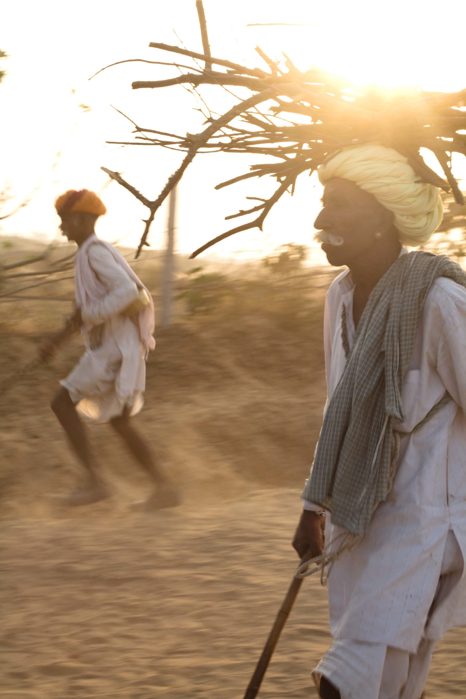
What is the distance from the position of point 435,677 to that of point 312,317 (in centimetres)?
622

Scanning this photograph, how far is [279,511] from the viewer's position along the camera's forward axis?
5.05 meters

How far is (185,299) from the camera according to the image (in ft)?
29.3

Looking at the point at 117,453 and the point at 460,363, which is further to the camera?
the point at 117,453

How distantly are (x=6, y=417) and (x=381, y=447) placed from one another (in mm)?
5729

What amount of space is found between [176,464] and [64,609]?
3078 millimetres

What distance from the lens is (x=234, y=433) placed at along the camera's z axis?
23.9 feet

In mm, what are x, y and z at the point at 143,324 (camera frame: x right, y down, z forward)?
(-564, -156, 4945)

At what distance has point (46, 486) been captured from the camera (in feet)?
20.9

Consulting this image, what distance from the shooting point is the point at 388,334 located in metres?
2.12

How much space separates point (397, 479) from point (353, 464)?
0.13 meters

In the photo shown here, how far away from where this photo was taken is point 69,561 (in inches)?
163

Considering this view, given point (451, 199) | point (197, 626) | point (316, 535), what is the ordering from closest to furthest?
point (316, 535) < point (197, 626) < point (451, 199)

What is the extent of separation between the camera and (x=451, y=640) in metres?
3.46

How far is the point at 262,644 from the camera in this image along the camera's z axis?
131 inches

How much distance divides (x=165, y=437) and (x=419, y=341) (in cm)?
515

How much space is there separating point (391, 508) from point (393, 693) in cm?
50

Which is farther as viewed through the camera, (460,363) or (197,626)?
(197,626)

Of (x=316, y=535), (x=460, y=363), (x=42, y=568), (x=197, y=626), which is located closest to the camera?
(x=460, y=363)

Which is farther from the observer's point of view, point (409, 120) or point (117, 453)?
point (117, 453)

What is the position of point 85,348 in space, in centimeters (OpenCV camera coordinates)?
(-159, -1, 841)

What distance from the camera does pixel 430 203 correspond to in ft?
7.61

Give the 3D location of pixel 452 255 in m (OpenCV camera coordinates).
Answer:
(2.40, -1.03, 8.55)
